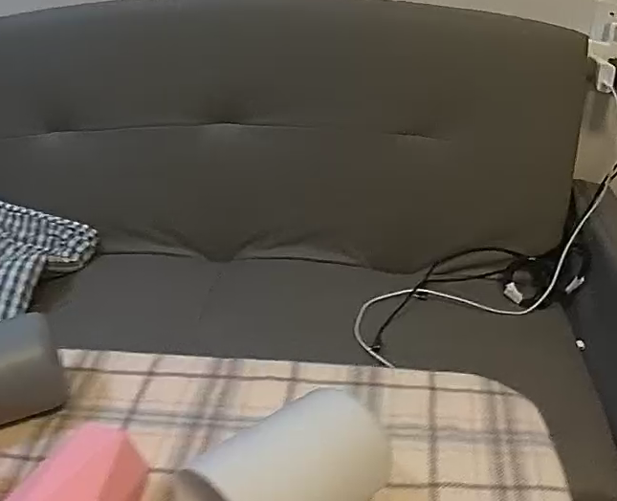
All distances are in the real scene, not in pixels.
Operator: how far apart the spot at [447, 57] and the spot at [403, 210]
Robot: I get 26.1 cm.
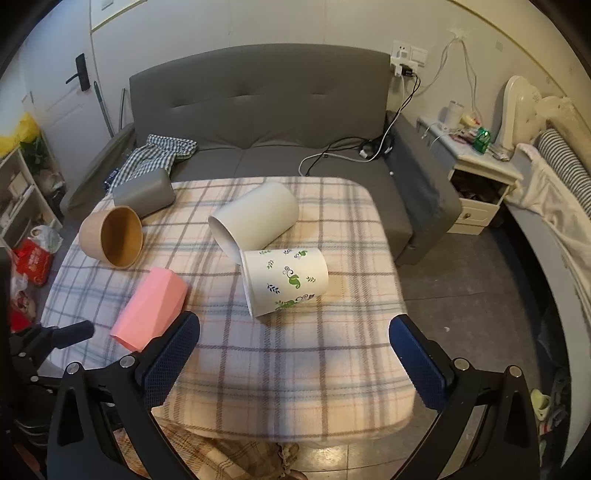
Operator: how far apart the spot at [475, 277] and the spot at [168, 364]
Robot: I get 119.3 cm.
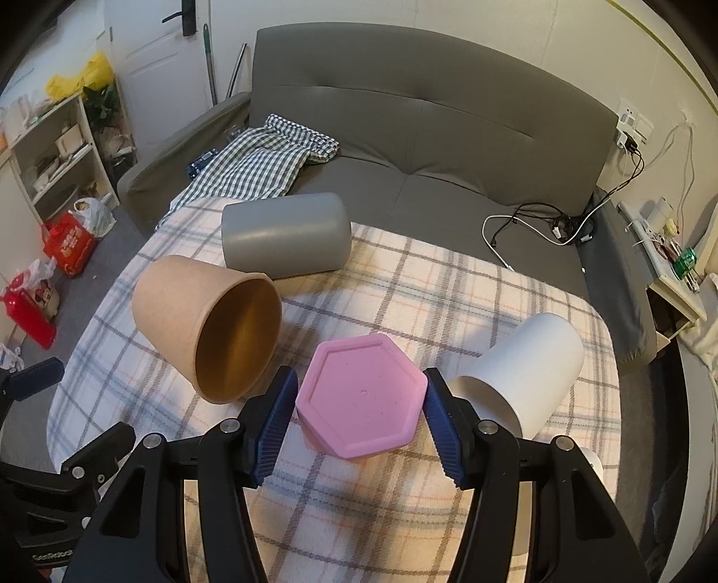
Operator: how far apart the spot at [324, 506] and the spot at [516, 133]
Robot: I get 85.0 cm.
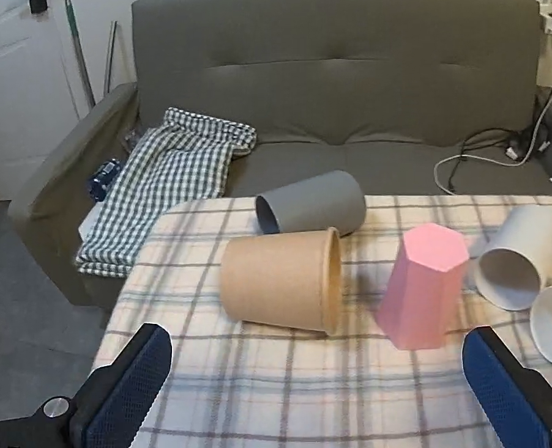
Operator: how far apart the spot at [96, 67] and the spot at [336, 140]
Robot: I get 83.0 cm.
